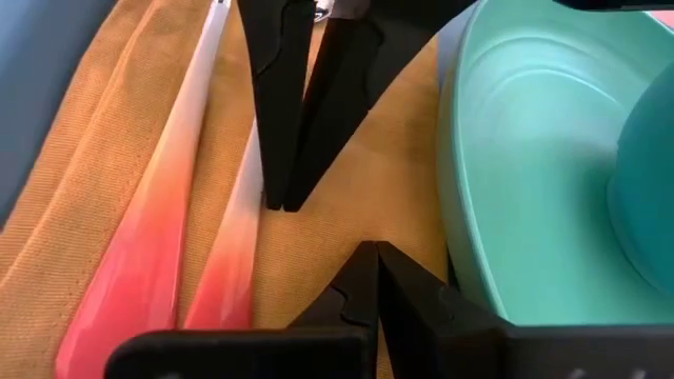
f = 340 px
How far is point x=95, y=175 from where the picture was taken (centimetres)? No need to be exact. about 8 cm
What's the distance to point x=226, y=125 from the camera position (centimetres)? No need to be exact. about 10 cm
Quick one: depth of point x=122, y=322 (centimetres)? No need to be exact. about 8 cm
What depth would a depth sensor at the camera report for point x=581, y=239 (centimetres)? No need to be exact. about 15 cm
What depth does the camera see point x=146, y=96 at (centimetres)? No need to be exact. about 10 cm
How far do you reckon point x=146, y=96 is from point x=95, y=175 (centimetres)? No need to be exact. about 3 cm
